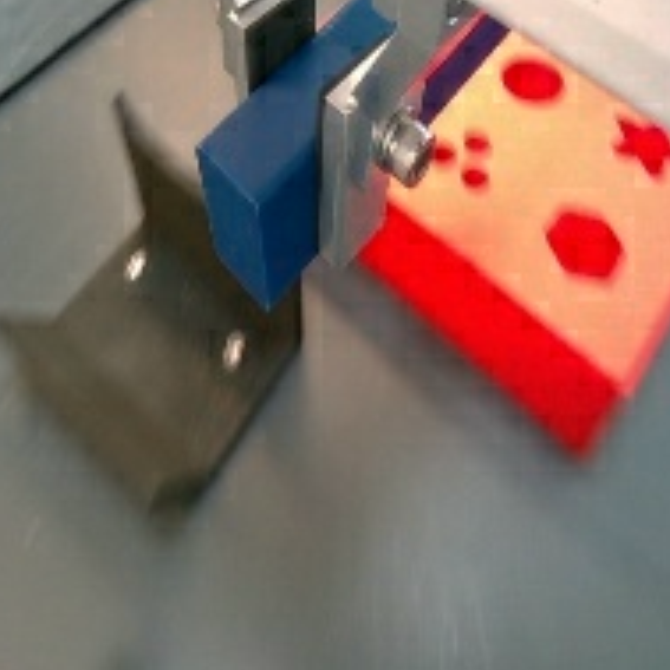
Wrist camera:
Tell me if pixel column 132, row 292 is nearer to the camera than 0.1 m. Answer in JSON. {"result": false}
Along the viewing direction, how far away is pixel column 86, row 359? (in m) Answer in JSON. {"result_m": 0.282}
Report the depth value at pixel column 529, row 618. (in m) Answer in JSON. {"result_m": 0.246}
